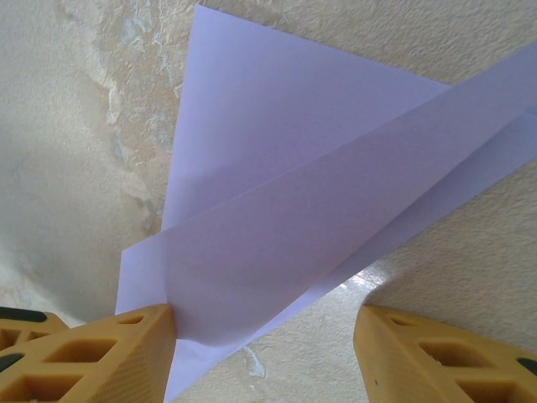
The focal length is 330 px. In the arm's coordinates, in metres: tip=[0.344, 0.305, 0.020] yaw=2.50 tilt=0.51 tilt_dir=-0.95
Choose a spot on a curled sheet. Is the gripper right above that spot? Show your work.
Curled sheet: at (320, 154)
Spot straight below the gripper: (271, 315)
Error right in the image ≈ 0.011 m
Error up in the image ≈ 0.047 m
Image right, in the arm's axes = (cos(yaw), sin(yaw)) = (cos(2.50), sin(2.50)) = (-0.801, 0.598)
Image up, in the arm's axes = (-sin(yaw), cos(yaw)) = (-0.598, -0.801)
Move = error right * image right + error up * image up = 0.011 * (-0.801, 0.598) + 0.047 * (-0.598, -0.801) = (-0.037, -0.031) m
Goal = tip + move = (0.344, 0.305) + (-0.037, -0.031) = (0.307, 0.274) m
Length of the move = sqrt((-0.037)^2 + (-0.031)^2) = 0.048 m
Lined up (within 0.02 m)? 0.048 >= 0.02, so no
